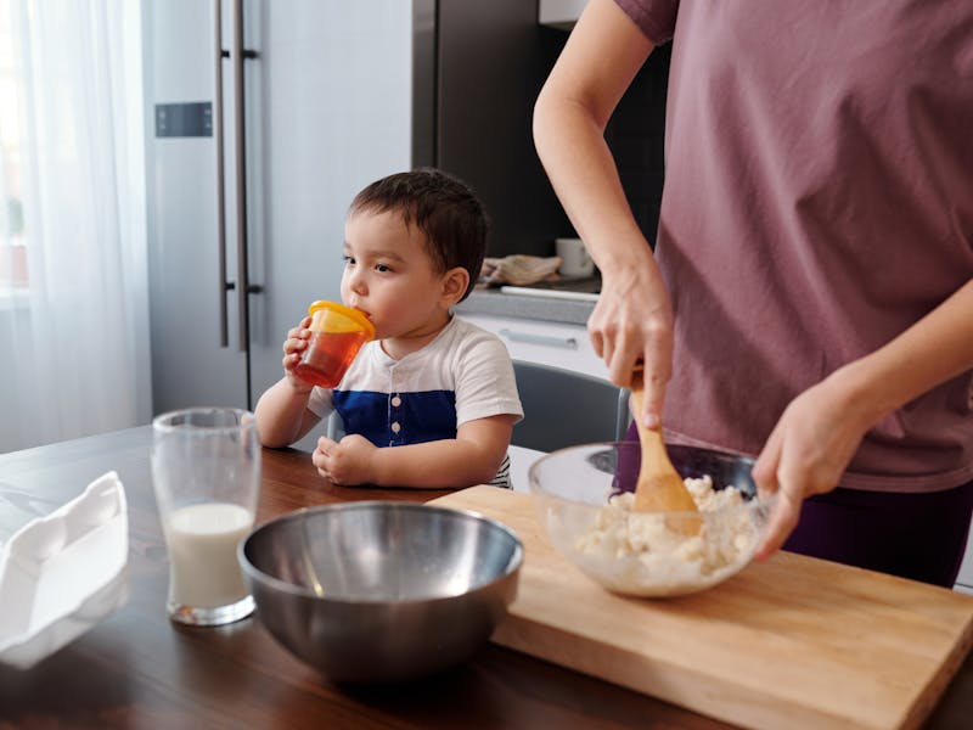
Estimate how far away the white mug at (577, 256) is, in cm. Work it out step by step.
Endpoints: (575, 237), (575, 279)
Actual size: about 12.3 cm
Size in pixels = 279 - 237 = 42 px
Focal length: about 1010 px
Depth = focal length * actual size / size in pixels = 1010 * 12.3 / 42 = 295.8 cm
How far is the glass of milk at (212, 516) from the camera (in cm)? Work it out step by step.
Endpoints: (205, 407), (205, 626)
Actual size: about 16.4 cm
Size in pixels = 626 - 407 = 219 px
Depth = focal length * actual size / size in pixels = 1010 * 16.4 / 219 = 75.6 cm
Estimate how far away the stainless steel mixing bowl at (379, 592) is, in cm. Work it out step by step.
Endpoints: (238, 558), (522, 558)
Actual size: about 20.8 cm
Size in pixels = 522 - 238 = 284 px
Depth = focal length * actual size / size in pixels = 1010 * 20.8 / 284 = 74.0 cm
